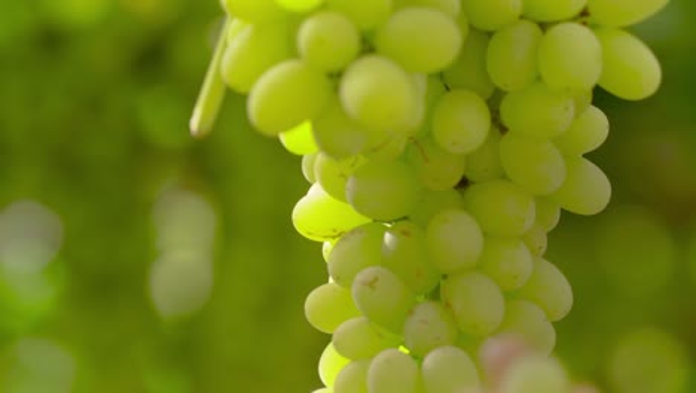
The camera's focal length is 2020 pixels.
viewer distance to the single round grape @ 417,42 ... 49.0 cm
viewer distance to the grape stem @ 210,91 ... 52.0 cm
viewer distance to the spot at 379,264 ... 55.7 cm
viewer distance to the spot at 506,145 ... 54.5 cm
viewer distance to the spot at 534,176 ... 54.5 cm
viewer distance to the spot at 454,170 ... 54.6 cm
